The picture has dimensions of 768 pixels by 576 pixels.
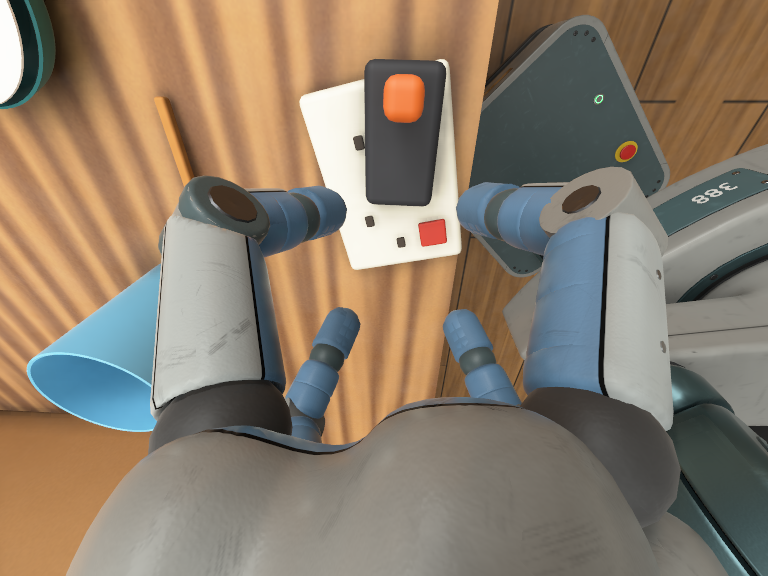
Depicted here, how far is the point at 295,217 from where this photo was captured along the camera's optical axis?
0.322 ft

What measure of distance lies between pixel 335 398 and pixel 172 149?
1.400 feet

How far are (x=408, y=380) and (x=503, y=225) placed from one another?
0.43m

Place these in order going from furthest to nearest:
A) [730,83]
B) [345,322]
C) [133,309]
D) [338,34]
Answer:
[730,83] > [133,309] > [338,34] > [345,322]

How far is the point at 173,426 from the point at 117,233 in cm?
43.0

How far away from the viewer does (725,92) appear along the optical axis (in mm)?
841

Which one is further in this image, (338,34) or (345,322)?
(338,34)

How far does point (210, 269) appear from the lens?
2.42 inches

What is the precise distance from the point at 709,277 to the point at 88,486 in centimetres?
87.7

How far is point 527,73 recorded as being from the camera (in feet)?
2.10

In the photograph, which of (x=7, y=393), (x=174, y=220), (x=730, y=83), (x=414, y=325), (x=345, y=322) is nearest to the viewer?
(x=174, y=220)

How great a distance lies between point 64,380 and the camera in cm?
29.9

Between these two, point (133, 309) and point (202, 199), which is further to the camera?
point (133, 309)

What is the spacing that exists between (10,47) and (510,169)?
814mm

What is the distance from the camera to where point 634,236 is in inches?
2.32

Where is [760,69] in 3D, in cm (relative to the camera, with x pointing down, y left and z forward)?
(-59.7, -102.9, 80.8)

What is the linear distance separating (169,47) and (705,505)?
454 mm

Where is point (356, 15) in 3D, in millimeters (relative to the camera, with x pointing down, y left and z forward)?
(-211, 21, 229)

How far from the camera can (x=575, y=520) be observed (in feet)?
0.08

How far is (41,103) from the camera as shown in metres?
0.28

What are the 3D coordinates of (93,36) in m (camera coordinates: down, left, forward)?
(-0.209, 0.241, 0.245)

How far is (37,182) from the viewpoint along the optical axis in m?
0.32

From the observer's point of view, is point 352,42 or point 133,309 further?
point 133,309
